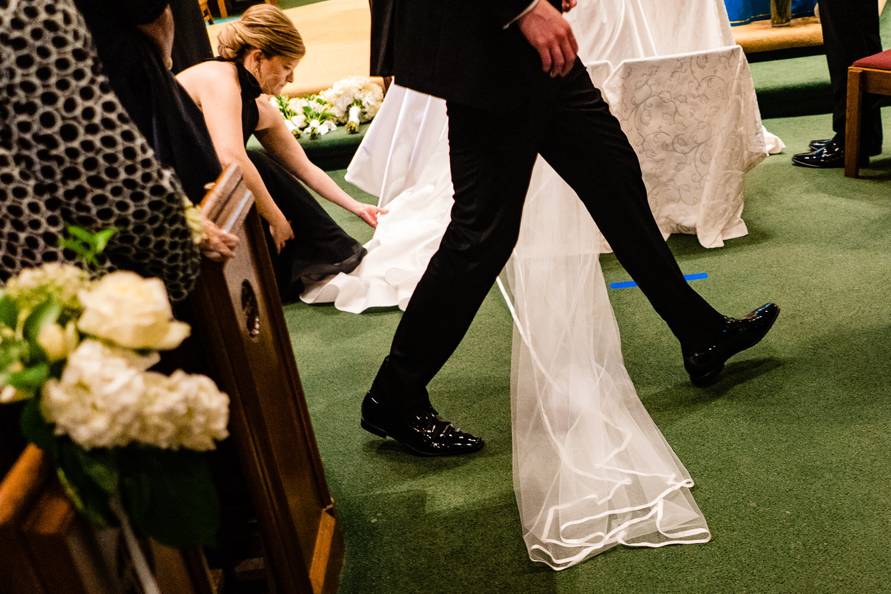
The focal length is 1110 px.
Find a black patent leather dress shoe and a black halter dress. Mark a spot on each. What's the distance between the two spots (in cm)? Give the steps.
Black patent leather dress shoe: pixel (417, 429), depth ≈ 271.8 cm
Black halter dress: pixel (301, 212), depth ≈ 369.4 cm
Difference in the image plane ≈ 73.4 cm
Depth difference = 369.4 - 271.8 = 97.6 cm
Total distance = √(difference in the image plane² + depth difference²) = √(73.4² + 97.6²) = 122.1 cm
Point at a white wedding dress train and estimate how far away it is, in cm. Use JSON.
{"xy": [581, 403], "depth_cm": 269.0}
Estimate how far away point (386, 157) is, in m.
4.284
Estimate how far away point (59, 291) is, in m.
1.637
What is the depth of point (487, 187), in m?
2.461
